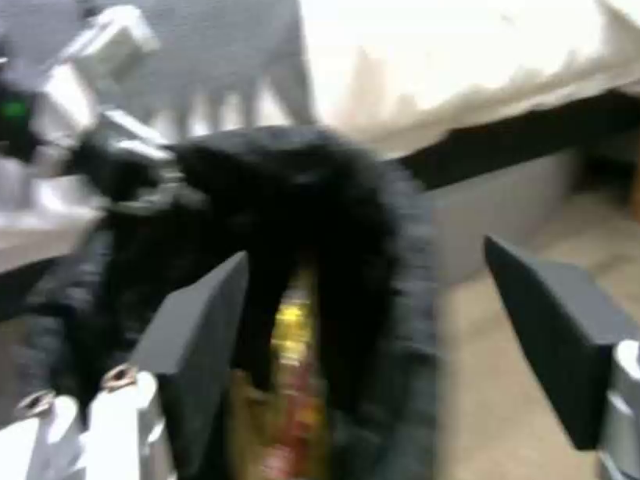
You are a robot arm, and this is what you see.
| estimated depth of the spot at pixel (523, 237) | 104.1 centimetres |
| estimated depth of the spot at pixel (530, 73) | 80.4 centimetres |
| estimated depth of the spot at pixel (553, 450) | 57.0 centimetres |
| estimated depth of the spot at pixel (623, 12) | 82.5 centimetres |
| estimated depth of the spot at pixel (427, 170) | 83.2 centimetres |
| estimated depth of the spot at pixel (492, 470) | 55.6 centimetres |
